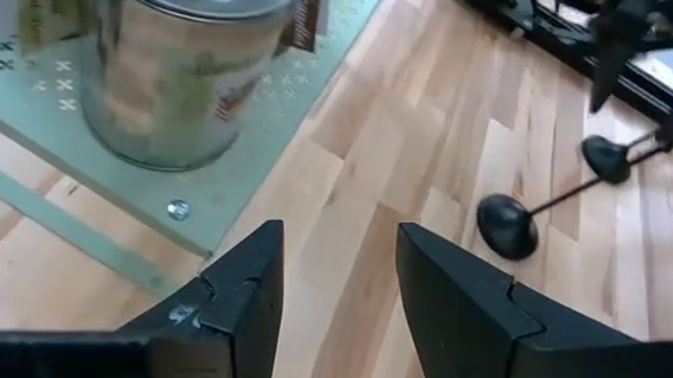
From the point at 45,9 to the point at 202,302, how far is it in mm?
143

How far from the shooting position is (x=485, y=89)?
570 millimetres

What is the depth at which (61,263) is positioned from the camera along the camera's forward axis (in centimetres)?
28.6

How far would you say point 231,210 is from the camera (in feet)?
0.671

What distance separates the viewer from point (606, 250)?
517 millimetres

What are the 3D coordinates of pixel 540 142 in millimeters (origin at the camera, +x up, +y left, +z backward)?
(57, -246, -562)

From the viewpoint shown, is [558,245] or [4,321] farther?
[558,245]

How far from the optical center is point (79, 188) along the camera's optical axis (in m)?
0.312

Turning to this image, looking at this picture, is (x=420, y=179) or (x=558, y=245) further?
(x=558, y=245)

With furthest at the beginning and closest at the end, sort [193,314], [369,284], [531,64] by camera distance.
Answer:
1. [531,64]
2. [369,284]
3. [193,314]

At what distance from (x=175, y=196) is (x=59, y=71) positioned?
0.273 feet

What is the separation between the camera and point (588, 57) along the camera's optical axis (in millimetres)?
668

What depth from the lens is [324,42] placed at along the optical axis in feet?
0.925

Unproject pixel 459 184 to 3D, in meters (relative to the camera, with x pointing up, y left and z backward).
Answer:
(0.005, -0.125, -0.471)

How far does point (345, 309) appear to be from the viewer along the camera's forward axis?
1.166ft

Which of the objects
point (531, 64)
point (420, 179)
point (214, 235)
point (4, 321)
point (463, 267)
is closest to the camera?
point (463, 267)

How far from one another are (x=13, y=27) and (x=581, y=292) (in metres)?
0.507

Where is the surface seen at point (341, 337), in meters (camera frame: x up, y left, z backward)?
(-0.111, -0.003, -0.344)

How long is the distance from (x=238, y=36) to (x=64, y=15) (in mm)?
76

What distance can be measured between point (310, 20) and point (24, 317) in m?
0.247

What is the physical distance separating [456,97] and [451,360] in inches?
19.38

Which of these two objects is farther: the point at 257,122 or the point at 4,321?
the point at 4,321

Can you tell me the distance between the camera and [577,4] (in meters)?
0.377
